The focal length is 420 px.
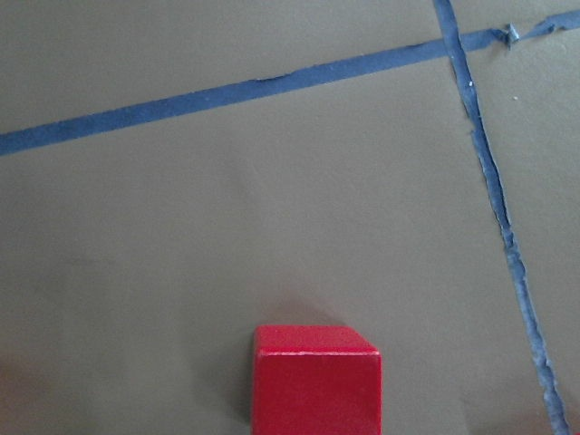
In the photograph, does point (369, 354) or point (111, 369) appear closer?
point (369, 354)

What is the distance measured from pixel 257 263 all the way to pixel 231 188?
39 mm

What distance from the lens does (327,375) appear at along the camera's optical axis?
0.522 feet

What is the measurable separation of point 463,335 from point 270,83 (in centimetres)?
16.4

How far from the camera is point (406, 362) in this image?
214 mm

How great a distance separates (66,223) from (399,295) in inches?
6.59

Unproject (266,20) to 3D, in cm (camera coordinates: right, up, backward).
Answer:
(-1.2, 10.3, -21.8)

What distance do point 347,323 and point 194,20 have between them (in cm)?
17.2

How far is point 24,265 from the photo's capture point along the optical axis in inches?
7.78

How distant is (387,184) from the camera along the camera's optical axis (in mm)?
220

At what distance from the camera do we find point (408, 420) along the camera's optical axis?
0.696 ft

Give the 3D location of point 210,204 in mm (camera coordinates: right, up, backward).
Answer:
(-40, 8, -209)

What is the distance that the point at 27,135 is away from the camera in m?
0.201

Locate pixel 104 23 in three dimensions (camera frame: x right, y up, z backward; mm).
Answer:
(-92, 98, -209)

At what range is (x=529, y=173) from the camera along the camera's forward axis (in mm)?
228

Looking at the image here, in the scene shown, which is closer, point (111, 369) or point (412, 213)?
point (111, 369)

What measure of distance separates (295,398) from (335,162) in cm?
11.5

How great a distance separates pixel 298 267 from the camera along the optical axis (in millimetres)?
212

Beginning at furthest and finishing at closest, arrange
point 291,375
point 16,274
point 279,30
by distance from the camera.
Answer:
point 279,30 > point 16,274 > point 291,375

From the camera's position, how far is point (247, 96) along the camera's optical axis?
0.215 meters

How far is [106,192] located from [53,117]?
0.045m

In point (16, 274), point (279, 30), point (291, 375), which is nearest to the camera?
point (291, 375)

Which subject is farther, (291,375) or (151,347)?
(151,347)
